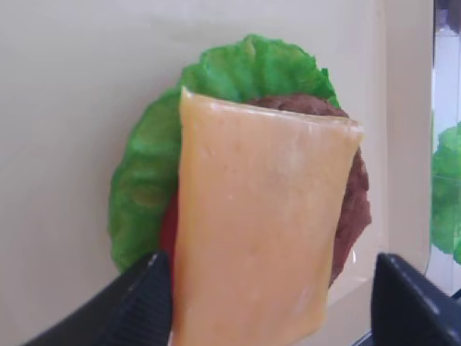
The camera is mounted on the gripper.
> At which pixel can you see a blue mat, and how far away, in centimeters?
Not in this picture
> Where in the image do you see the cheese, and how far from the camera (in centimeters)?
[255, 243], 13 cm
